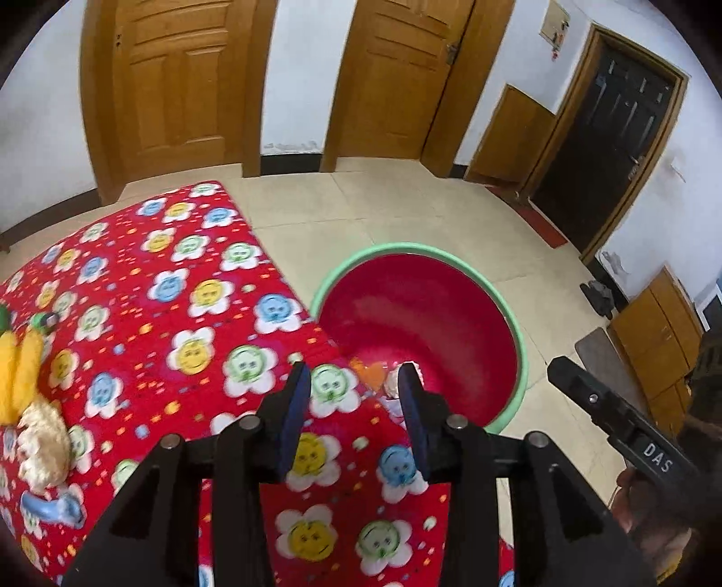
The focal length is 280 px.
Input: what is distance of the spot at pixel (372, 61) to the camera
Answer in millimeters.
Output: 1189 mm.
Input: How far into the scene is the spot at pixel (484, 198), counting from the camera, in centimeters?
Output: 183.2 cm.
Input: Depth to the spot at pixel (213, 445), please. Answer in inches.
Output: 2.7 in.
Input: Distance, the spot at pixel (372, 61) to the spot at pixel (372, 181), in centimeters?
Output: 78.7 cm.
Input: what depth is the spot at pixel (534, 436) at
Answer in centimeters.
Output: 6.5 cm.
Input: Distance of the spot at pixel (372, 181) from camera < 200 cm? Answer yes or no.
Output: Yes.
